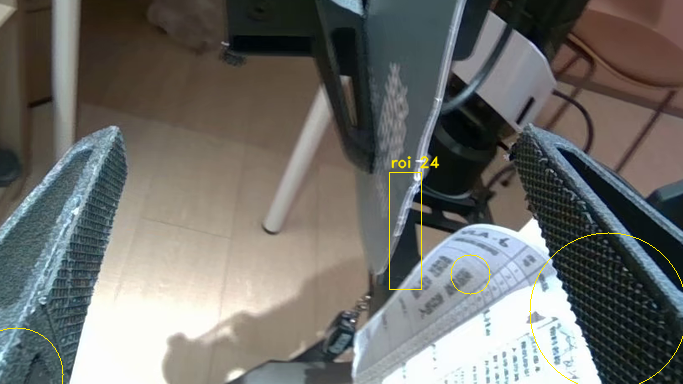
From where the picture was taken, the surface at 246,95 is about one hundred fifty-one centimetres away.
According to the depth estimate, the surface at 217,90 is one hundred forty-seven centimetres from the camera.
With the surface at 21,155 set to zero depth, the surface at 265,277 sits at seventeen centimetres.
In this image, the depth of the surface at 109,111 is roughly one hundred twenty-five centimetres.
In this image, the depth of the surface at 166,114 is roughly one hundred thirty-three centimetres.
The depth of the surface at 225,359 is one hundred centimetres.
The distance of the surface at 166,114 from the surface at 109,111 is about fourteen centimetres.
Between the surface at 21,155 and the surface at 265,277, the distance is fifty-five centimetres.
